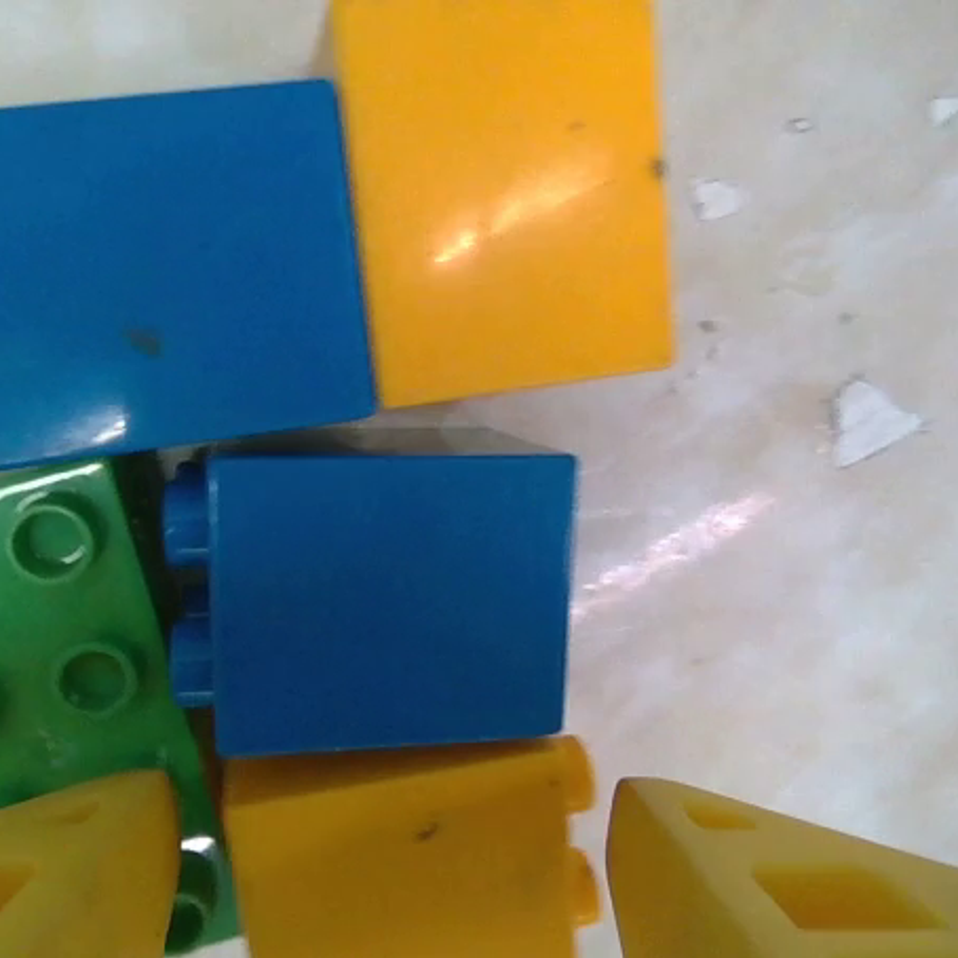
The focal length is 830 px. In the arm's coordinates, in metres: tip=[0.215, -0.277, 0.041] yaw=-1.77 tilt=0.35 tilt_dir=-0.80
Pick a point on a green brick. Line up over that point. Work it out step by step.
Green brick: pixel (1, 596)
Going straight down, the gripper lands at: (394, 816)
Gap right in the picture ≈ -0.043 m
Gap up in the picture ≈ 0.025 m
Picture right, in the arm's axes = (cos(yaw), sin(yaw)) = (cos(-1.77), sin(-1.77)) = (-0.198, -0.980)
Picture up, in the arm's axes = (-sin(yaw), cos(yaw)) = (0.980, -0.198)
Move = gap right · picture right + gap up · picture up = -0.043 · (-0.198, -0.980) + 0.025 · (0.980, -0.198) = (0.033, 0.037) m
Target = tip + move = (0.215, -0.277) + (0.033, 0.037) = (0.248, -0.240) m
Length of the move = √(0.033² + 0.037²) = 0.050 m
Lined up before moving (within 0.02 m)? 0.050 ≥ 0.02, so no
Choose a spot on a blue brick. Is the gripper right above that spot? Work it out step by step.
Blue brick: pixel (144, 262)
Going straight down, the gripper lands at: (394, 816)
Gap right in the picture ≈ -0.025 m
Gap up in the picture ≈ 0.059 m
Picture right, in the arm's axes = (cos(yaw), sin(yaw)) = (cos(-1.77), sin(-1.77)) = (-0.198, -0.980)
Picture up, in the arm's axes = (-sin(yaw), cos(yaw)) = (0.980, -0.198)
Move = gap right · picture right + gap up · picture up = -0.025 · (-0.198, -0.980) + 0.059 · (0.980, -0.198) = (0.063, 0.013) m
Target = tip + move = (0.215, -0.277) + (0.063, 0.013) = (0.278, -0.264) m
Length of the move = √(0.063² + 0.013²) = 0.064 m
Lined up (within 0.02 m)? 0.064 ≥ 0.02, so no
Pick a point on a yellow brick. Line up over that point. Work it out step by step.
Yellow brick: pixel (501, 117)
Going straight down, the gripper lands at: (394, 816)
Gap right in the picture ≈ 0.008 m
Gap up in the picture ≈ 0.074 m
Picture right, in the arm's axes = (cos(yaw), sin(yaw)) = (cos(-1.77), sin(-1.77)) = (-0.198, -0.980)
Picture up, in the arm's axes = (-sin(yaw), cos(yaw)) = (0.980, -0.198)
Move = gap right · picture right + gap up · picture up = 0.008 · (-0.198, -0.980) + 0.074 · (0.980, -0.198) = (0.071, -0.022) m
Target = tip + move = (0.215, -0.277) + (0.071, -0.022) = (0.286, -0.299) m
Length of the move = √(0.071² + (-0.022)²) = 0.074 m
Lined up before moving (within 0.02 m)? 0.074 ≥ 0.02, so no
